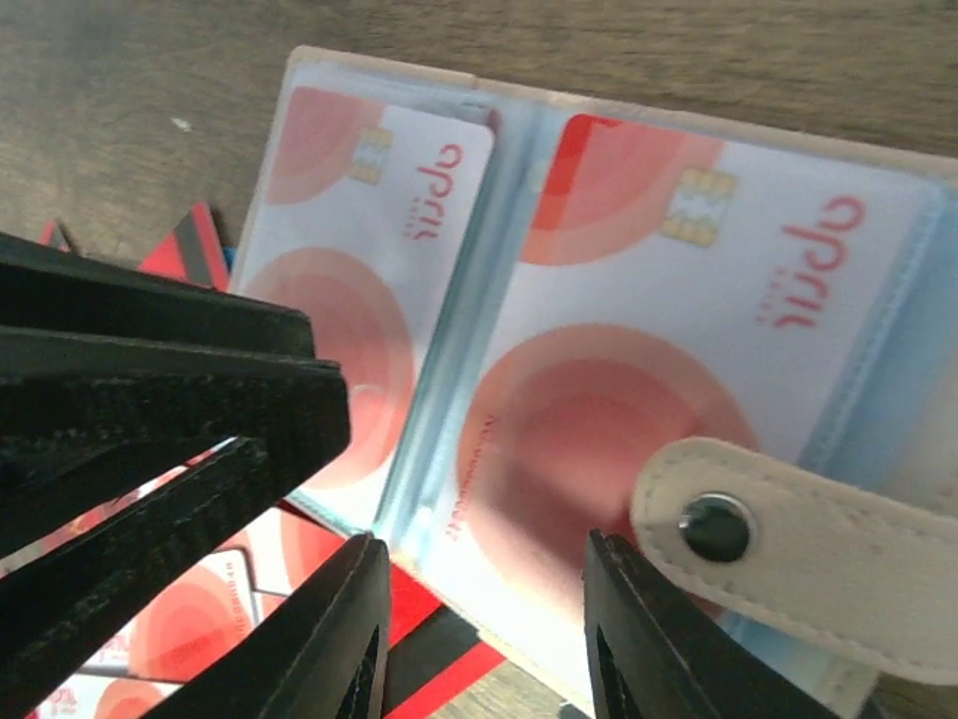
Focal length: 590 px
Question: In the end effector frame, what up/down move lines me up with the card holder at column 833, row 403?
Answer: up 3.2 centimetres

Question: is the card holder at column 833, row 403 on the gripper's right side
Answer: yes

